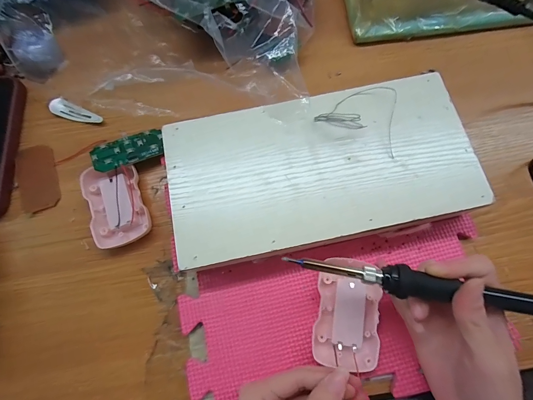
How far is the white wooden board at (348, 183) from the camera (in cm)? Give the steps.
Edge pixels: (171, 202), (470, 142)
Actual size ≈ 26.9 cm
Size in pixels = √((470 − 171)² + (202 − 142)²) = 305 px
Focal length ≈ 280 px
Depth = focal length × actual size ÷ size in pixels = 280 × 26.9 ÷ 305 = 24.7 cm
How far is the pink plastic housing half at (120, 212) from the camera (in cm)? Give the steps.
Edge pixels: (92, 166), (111, 248)
Actual size ≈ 8.5 cm
Size in pixels = √((111 − 92)² + (248 − 166)²) = 84 px
Depth = focal length × actual size ÷ size in pixels = 280 × 8.5 ÷ 84 = 28.3 cm
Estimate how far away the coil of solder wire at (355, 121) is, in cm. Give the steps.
Edge pixels: (314, 120), (392, 120)
Actual size ≈ 7.1 cm
Size in pixels = 392 − 314 = 78 px
Depth = focal length × actual size ÷ size in pixels = 280 × 7.1 ÷ 78 = 25.5 cm
